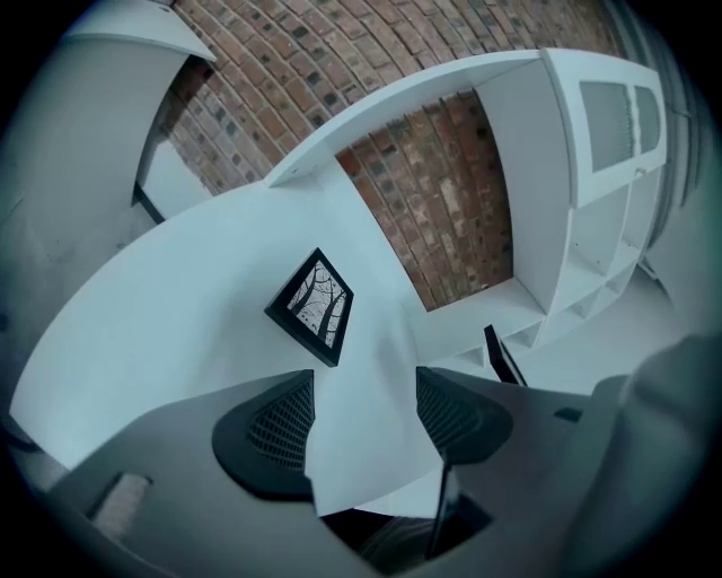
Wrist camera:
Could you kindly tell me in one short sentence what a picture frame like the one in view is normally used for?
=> It is used to hold and display a picture or photo.
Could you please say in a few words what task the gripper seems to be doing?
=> Possibly picking up or placing a frame
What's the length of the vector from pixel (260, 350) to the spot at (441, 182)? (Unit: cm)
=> 61.5 centimeters
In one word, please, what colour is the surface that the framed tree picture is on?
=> White
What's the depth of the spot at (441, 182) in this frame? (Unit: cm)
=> 46.1 centimeters
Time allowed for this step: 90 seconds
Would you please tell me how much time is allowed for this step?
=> 90 seconds
